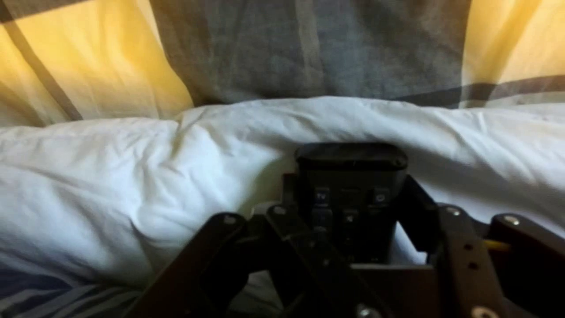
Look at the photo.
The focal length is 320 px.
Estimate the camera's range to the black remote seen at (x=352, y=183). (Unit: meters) Roughly 0.141 meters.
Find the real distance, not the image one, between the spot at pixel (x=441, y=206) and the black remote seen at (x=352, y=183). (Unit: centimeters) Straight line: 3.5 centimeters.
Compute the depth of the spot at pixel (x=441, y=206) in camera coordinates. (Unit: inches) Somewhere near 5.0 inches.
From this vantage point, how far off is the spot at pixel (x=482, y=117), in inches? The depth is 6.0 inches.
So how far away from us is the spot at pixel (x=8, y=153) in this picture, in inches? I'd estimate 6.7 inches.
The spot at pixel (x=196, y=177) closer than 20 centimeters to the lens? yes
